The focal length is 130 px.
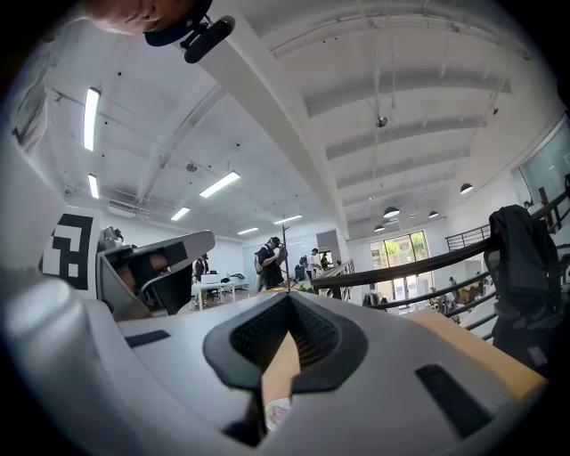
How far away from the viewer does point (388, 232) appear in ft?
17.074

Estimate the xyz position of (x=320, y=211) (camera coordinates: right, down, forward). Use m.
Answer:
(1.397, -0.674, 5.794)

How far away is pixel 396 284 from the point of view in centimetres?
505.4

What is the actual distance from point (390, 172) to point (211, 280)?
20.577 feet

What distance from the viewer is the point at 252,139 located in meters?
2.433

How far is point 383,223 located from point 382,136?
13.742ft

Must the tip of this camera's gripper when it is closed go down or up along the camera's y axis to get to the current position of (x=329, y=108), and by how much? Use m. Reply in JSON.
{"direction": "up", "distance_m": 2.002}

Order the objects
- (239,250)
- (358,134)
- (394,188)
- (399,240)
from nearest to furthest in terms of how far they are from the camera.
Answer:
(358,134) < (394,188) < (399,240) < (239,250)

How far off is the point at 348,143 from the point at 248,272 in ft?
21.619

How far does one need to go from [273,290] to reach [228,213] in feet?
15.549

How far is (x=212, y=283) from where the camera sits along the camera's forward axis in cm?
340.5

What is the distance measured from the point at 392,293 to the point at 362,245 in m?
2.802

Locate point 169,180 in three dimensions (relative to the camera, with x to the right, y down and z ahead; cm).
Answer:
(-340.6, -133.7, 301.4)

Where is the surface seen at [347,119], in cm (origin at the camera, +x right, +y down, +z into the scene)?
(116.4, -210.1, 210.2)

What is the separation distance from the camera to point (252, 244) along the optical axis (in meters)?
6.632

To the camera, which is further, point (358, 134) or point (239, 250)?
point (239, 250)

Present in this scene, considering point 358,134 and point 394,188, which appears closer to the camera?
point 358,134

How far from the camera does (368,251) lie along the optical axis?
548.6cm

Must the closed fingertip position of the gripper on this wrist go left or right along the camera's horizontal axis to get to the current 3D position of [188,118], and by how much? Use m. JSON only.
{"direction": "left", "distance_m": 1.540}

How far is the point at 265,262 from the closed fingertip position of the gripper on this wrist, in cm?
228.8

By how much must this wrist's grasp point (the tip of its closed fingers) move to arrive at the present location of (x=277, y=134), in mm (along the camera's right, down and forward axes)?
(-80, -783, 839)

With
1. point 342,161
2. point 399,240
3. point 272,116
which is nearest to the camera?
point 272,116

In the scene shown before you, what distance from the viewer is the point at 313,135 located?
2.381 meters

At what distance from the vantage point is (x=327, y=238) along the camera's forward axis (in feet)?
18.043

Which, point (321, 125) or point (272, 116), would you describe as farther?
point (321, 125)

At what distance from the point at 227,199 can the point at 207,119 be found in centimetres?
298.5

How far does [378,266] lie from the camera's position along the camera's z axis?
202.32 inches
